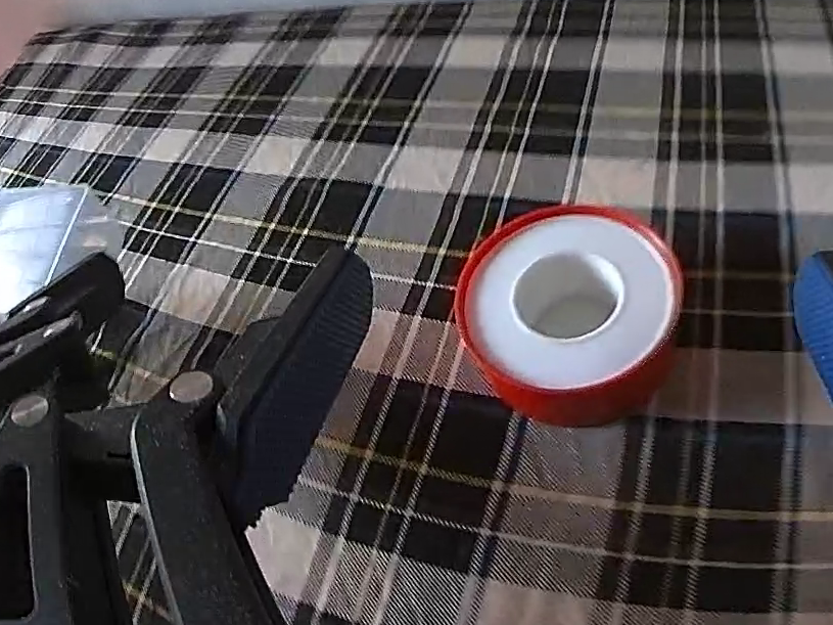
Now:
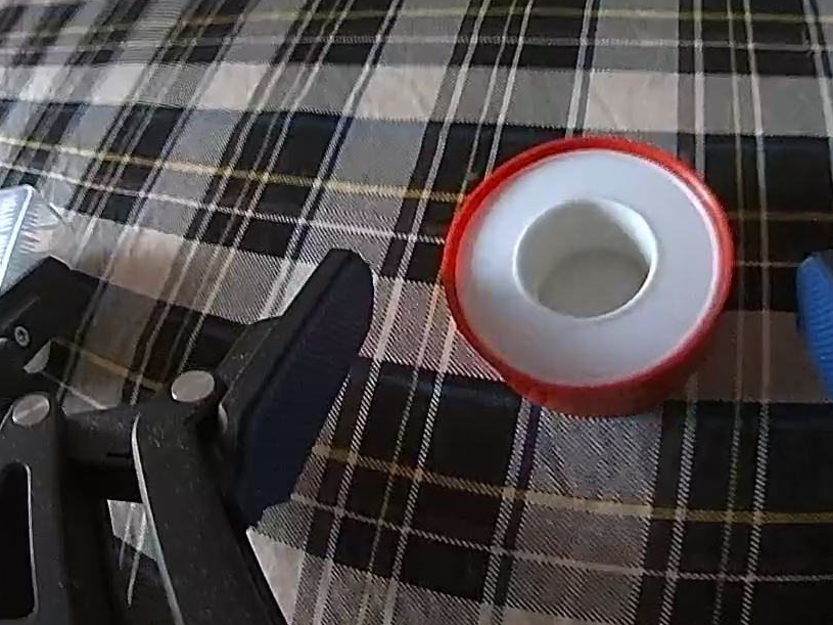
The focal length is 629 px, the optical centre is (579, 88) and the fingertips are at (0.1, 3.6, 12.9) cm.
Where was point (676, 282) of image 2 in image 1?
[637, 313]
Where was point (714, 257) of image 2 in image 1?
[669, 294]
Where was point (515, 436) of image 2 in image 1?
[505, 440]
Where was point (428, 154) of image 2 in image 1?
[446, 220]
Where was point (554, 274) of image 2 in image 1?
[544, 312]
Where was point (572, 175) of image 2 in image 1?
[562, 234]
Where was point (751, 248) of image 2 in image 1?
[707, 299]
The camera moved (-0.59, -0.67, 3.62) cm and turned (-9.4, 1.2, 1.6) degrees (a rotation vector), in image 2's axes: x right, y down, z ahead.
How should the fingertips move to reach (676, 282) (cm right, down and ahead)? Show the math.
Match in image 1: (637, 313)
Lens distortion: small
Without the rotation = (637, 313) rotated by (9.4, -1.2, -1.6) degrees = (626, 200)
Parallax in y = 200 − 282 = -82 px
Pixels from centre = 200 − 88 = 112 px
Depth = (focal length × move down − pixels from centre × move ahead) / parallax = (629 × (-0.67) − 112 × 3.62) / (-82) = (-421.43 − 405.44) / (-82) = -826.87 / (-82) = 10.1 cm
Right of the camera ≈ 1.6 cm
Down from the camera ≈ 3.3 cm
Offset = (right, down, depth) − fingertips = (1.6, 3.3, 10.1) − (0.1, 3.6, 12.9) = (1.5, -0.3, -2.8) cm
If I closed now, would that point be between the fingertips? maybe
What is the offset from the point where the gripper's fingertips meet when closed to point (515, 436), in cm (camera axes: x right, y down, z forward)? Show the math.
Match in image 1: (505, 440)
Lens distortion: significant, but it mostly cancels in the depth
Without the rotation = (505, 440) rotated by (9.4, -1.2, -1.6) degrees = (505, 317)
Parallax in y = 317 − 436 = -119 px
Pixels from centre = 317 − 88 = 229 px
Depth = (focal length × move down − pixels from centre × move ahead) / parallax = (629 × (-0.67) − 229 × 3.62) / (-119) = (-421.43 − 828.98) / (-119) = -1250.41 / (-119) = 10.5 cm
Right of the camera ≈ -1.2 cm
Down from the camera ≈ 6.6 cm
Offset = (right, down, depth) − fingertips = (-1.2, 6.6, 10.5) − (0.1, 3.6, 12.9) = (-1.3, 3.0, -2.4) cm
If I closed now, would that point be between the fingertips? no
